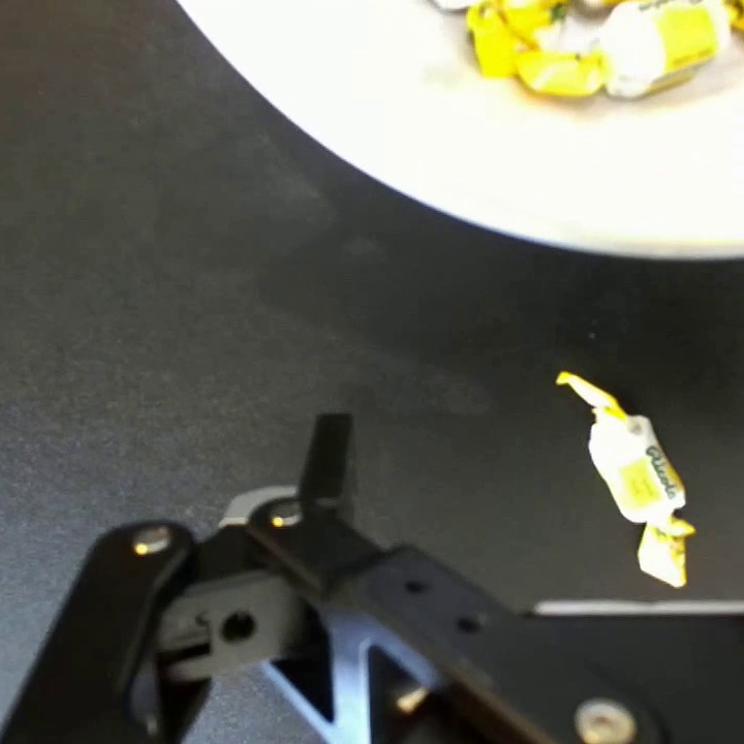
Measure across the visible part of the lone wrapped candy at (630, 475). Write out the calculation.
True size ≈ 1.5 cm
Edge pixels: (607, 486), (668, 458)
Size in pixels = √((668 − 607)² + (486 − 458)²) = 67 px
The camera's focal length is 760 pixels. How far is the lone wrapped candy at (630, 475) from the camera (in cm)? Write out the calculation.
Depth = focal length × true size ÷ size in pixels = 760 × 1.5 ÷ 67 = 17.0 cm
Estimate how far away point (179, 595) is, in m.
0.102
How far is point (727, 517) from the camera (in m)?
0.186
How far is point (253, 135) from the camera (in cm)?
17.5
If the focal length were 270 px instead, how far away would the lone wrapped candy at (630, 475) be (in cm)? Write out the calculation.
Depth = focal length × true size ÷ size in pixels = 270 × 1.5 ÷ 67 = 6.0 cm
